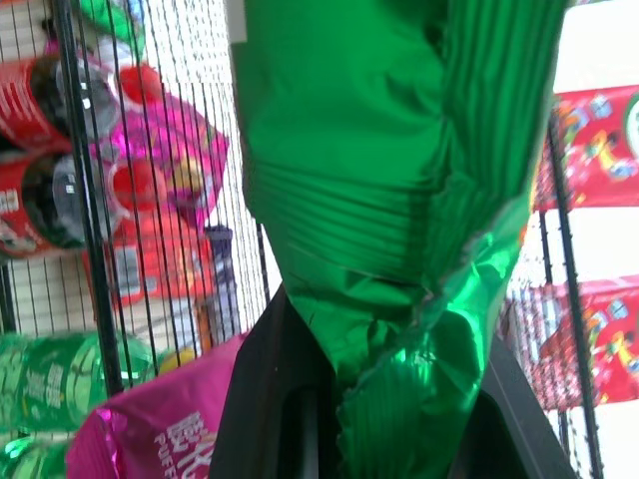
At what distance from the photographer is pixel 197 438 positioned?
0.338 ft

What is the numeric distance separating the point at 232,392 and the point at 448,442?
34 mm

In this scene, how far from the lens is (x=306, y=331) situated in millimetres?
65

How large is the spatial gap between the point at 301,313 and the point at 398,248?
19 mm

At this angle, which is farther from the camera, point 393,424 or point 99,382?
point 99,382

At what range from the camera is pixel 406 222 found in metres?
0.06

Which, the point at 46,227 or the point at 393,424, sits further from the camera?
the point at 46,227

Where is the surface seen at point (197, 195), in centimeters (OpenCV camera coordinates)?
(-15.5, -5.5, 50.5)

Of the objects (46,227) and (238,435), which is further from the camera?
(46,227)

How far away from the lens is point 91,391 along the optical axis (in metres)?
0.22

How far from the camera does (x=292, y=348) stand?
0.06 m

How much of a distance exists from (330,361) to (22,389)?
25.1 centimetres

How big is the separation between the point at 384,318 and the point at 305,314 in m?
0.01

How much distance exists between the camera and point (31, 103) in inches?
9.23

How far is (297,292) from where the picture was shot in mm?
61

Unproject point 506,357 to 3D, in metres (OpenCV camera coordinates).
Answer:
(0.033, 0.021, 0.068)

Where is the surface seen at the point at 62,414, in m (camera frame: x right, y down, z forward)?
(-0.147, 0.102, 0.223)

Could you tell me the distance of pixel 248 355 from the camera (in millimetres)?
65

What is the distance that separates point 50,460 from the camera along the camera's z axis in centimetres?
23.8

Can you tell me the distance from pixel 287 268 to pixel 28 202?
0.24 metres
